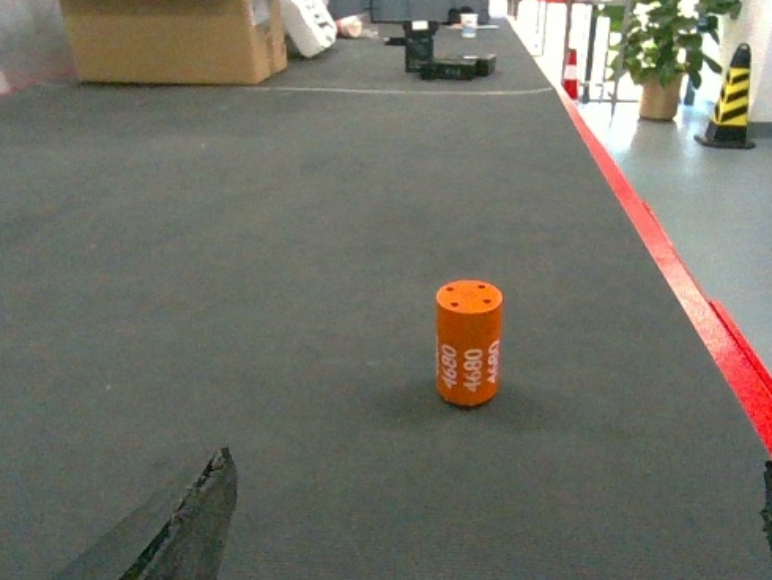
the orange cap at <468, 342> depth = 41.5 centimeters
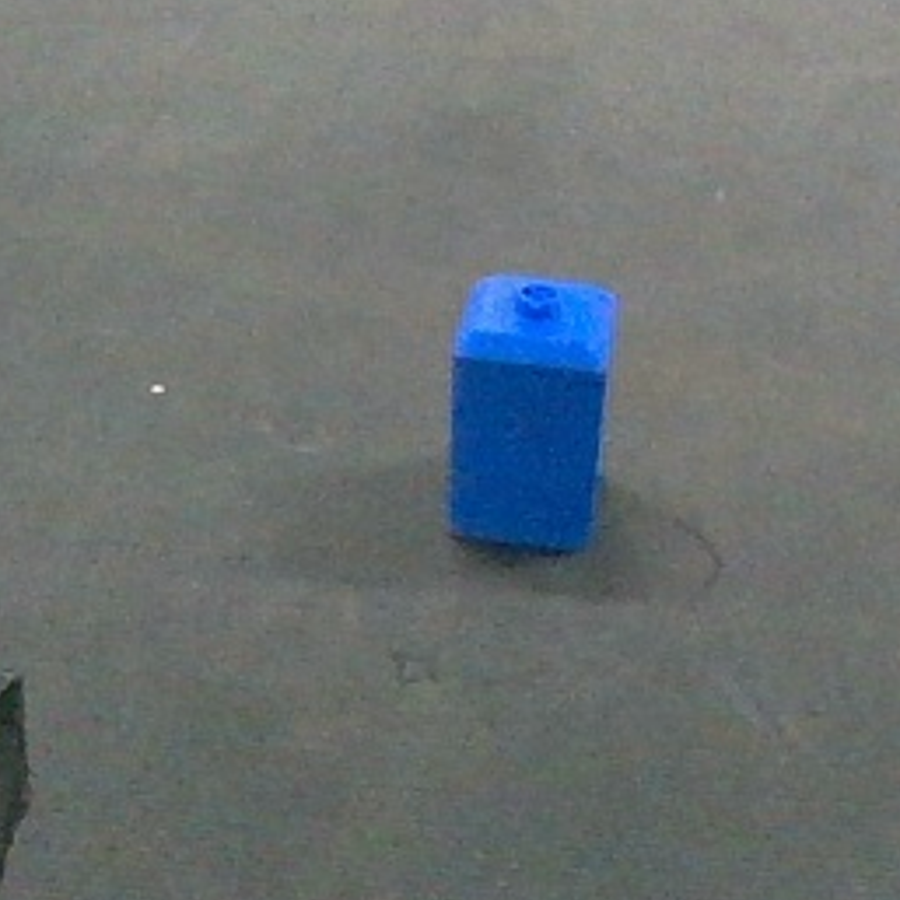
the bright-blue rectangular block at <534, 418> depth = 41.3 centimeters
